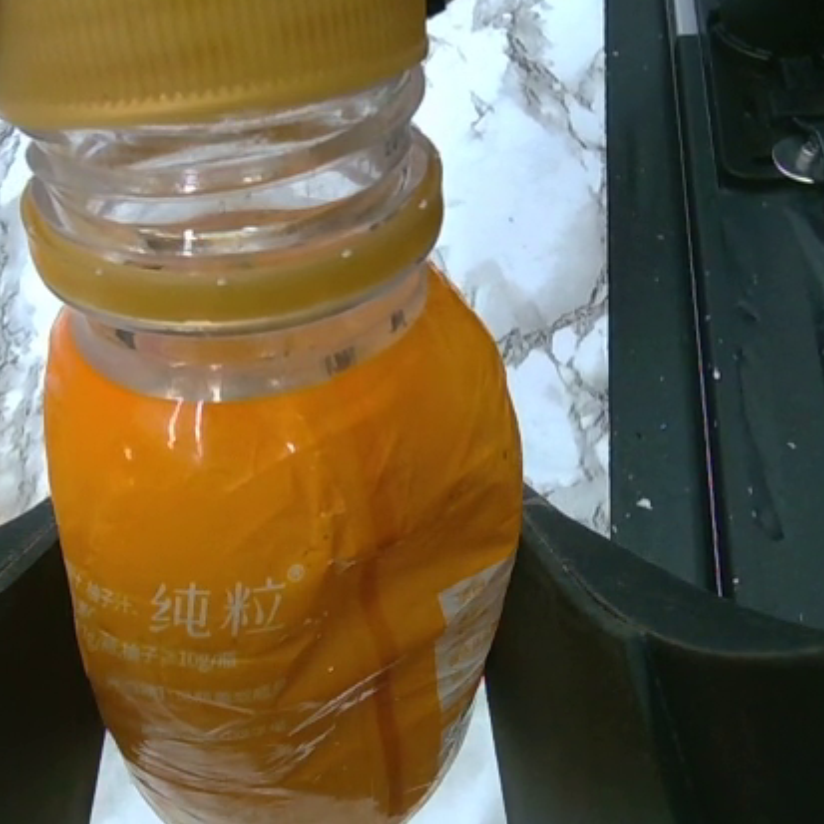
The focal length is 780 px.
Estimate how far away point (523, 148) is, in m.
0.374
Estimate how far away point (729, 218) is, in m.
0.337
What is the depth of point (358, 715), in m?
0.090
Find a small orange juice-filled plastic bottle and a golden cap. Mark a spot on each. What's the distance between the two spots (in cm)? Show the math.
Small orange juice-filled plastic bottle: pixel (284, 453), depth ≈ 7.0 cm
Golden cap: pixel (204, 16), depth ≈ 5.3 cm
Difference in the image plane ≈ 3.2 cm
Depth difference = 7.0 − 5.3 = 1.7 cm
Total distance = √(difference in the image plane² + depth difference²) = √(3.2² + 1.7²) = 3.6 cm
